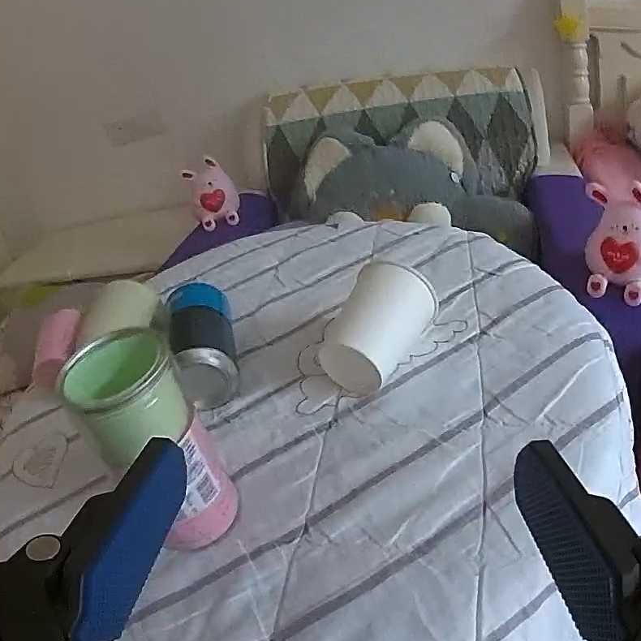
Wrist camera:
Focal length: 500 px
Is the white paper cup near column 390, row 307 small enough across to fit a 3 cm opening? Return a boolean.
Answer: false
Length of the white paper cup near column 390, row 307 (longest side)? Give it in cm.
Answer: approximately 10.5 cm
